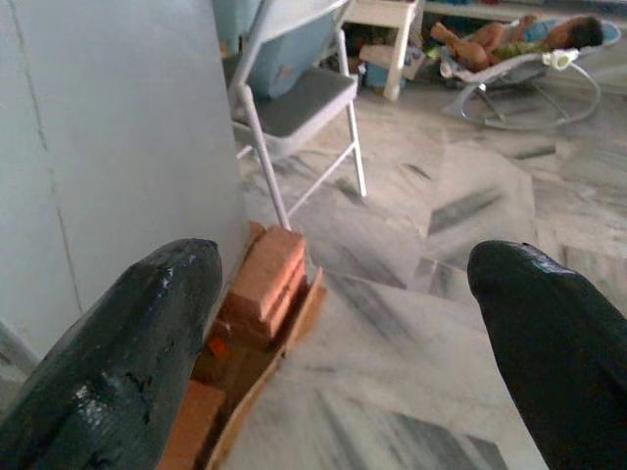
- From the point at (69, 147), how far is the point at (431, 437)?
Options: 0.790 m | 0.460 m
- 0.790 m
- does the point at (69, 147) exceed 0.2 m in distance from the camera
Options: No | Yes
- Yes
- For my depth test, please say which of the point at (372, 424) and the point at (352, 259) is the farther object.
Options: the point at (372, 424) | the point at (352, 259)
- the point at (352, 259)
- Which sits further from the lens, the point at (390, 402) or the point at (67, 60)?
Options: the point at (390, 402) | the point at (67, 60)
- the point at (390, 402)
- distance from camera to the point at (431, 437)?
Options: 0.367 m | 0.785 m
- 0.785 m
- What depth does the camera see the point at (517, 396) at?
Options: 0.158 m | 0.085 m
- 0.085 m
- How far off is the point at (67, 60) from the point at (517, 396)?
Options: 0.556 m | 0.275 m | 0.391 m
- 0.391 m
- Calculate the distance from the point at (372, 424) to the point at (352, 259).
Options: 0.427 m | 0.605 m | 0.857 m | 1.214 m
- 0.427 m
